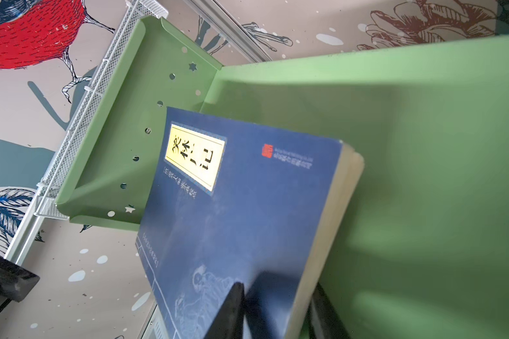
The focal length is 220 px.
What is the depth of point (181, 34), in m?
0.219
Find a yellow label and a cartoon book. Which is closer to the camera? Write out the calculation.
Yellow label: pixel (194, 152), depth ≈ 16.1 cm
Cartoon book: pixel (252, 190), depth ≈ 10.5 cm
Compare the depths: 10.5 < 16.1
Closer to the camera: cartoon book
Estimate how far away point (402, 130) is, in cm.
9.7
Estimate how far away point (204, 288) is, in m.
0.119
